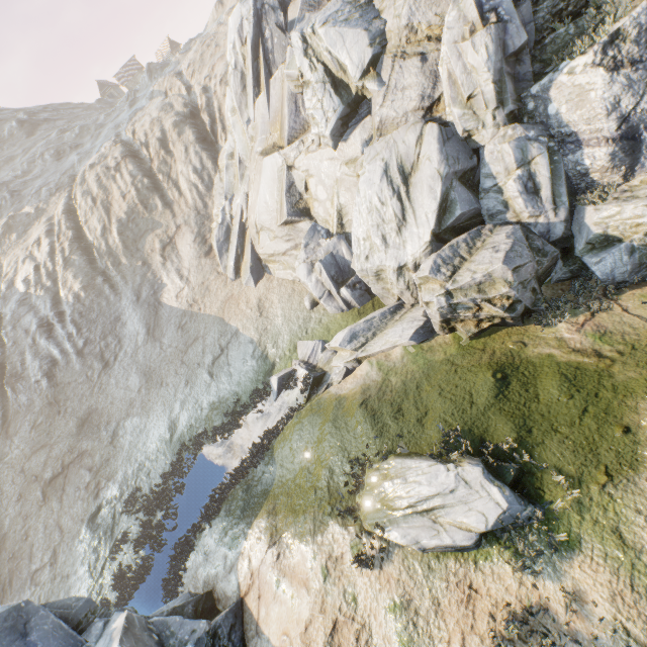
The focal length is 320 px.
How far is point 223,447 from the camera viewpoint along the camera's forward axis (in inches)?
637

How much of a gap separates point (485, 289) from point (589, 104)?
18.9 ft

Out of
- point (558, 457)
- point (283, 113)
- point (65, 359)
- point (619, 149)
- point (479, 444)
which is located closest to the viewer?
point (558, 457)

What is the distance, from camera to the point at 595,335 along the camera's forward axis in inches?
328

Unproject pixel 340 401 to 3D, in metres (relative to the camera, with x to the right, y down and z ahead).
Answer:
(0.64, 3.01, 12.42)

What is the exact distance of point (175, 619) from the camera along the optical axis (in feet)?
29.8

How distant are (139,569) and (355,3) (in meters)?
26.6

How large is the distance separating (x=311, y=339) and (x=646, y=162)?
13198 millimetres

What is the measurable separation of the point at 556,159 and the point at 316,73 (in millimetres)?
10964

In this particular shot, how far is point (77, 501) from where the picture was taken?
62.3 ft

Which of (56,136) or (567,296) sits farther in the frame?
(56,136)

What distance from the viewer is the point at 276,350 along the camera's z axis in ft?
58.2

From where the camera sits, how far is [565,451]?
7.07 metres

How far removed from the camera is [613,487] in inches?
245

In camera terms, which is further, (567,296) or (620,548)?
(567,296)

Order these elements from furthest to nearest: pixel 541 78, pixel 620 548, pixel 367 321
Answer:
1. pixel 367 321
2. pixel 541 78
3. pixel 620 548

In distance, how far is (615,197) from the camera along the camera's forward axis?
29.2 feet

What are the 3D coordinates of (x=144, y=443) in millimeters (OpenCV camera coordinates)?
(-10920, 7291, 19688)

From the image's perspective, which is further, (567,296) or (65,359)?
(65,359)

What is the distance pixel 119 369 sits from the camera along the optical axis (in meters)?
24.2

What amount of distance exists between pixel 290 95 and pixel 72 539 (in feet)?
88.8

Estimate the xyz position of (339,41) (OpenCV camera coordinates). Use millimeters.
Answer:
(663, -11906, 13680)

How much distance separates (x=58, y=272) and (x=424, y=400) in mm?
36394
